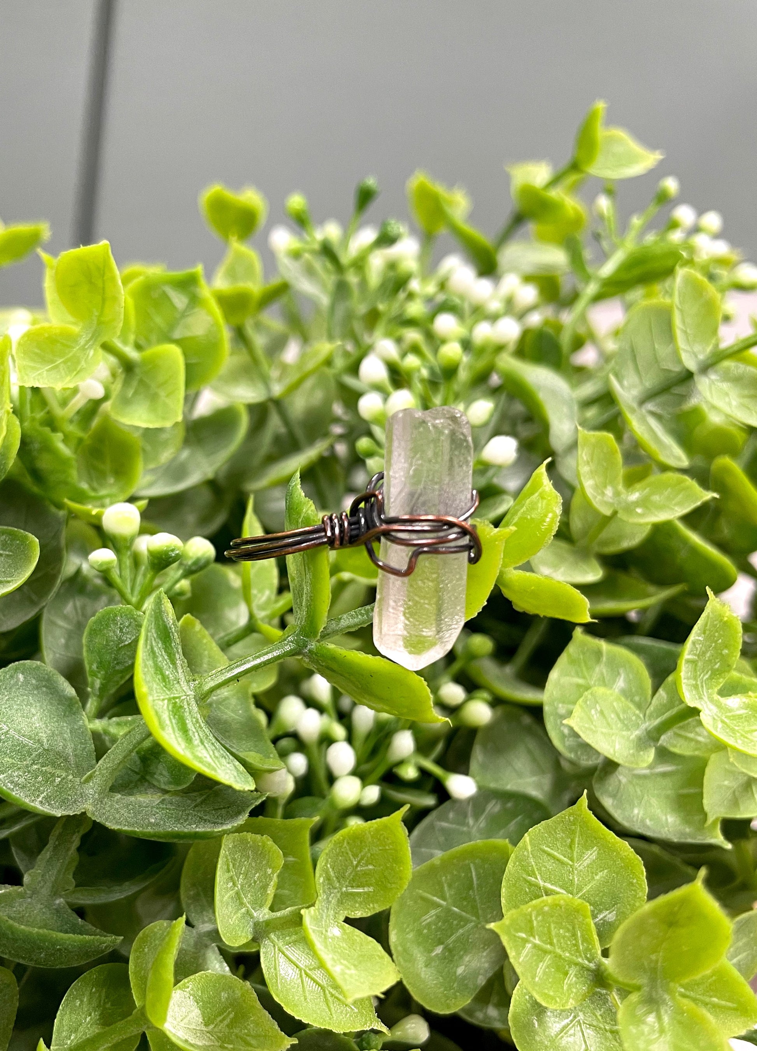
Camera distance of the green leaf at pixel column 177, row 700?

Approx. 5.2 in

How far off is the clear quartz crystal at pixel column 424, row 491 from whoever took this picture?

Approx. 5.5 in

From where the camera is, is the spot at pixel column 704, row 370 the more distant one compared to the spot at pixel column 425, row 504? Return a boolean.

True

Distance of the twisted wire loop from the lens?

Approx. 5.4 in

